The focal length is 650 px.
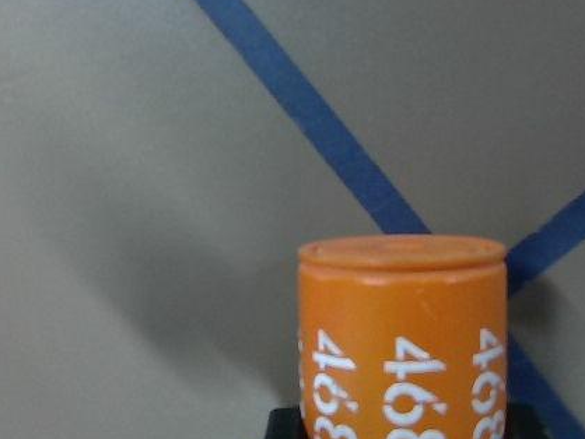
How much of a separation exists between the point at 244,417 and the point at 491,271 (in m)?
0.087

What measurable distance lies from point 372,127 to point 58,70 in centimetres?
8.8

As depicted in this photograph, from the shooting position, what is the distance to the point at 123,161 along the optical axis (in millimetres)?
183

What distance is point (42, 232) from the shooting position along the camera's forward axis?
0.188 meters

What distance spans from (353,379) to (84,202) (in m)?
0.096

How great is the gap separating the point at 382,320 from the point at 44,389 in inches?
4.47

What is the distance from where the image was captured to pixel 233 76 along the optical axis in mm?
176

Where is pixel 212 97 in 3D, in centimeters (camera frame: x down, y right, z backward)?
(-3.3, -2.2, -17.7)

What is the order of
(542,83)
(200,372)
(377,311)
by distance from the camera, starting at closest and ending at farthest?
1. (377,311)
2. (542,83)
3. (200,372)

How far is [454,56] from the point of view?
167 millimetres

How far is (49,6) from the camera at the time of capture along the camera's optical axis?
0.182m

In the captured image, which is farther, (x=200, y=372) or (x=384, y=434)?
(x=200, y=372)

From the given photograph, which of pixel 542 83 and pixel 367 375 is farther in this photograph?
pixel 542 83

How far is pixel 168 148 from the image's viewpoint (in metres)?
0.180

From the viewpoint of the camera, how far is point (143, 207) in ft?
0.600

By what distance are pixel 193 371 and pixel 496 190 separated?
0.096 meters

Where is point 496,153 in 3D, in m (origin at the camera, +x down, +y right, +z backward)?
(-0.018, 0.054, -0.167)

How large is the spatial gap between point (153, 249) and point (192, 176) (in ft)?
0.076

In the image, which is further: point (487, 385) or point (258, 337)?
point (258, 337)

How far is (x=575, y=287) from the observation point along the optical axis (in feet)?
0.545

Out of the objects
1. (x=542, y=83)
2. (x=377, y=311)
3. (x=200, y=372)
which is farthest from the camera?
(x=200, y=372)

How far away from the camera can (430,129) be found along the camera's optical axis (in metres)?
0.169

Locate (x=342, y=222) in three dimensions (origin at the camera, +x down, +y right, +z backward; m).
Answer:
(0.001, 0.013, -0.175)
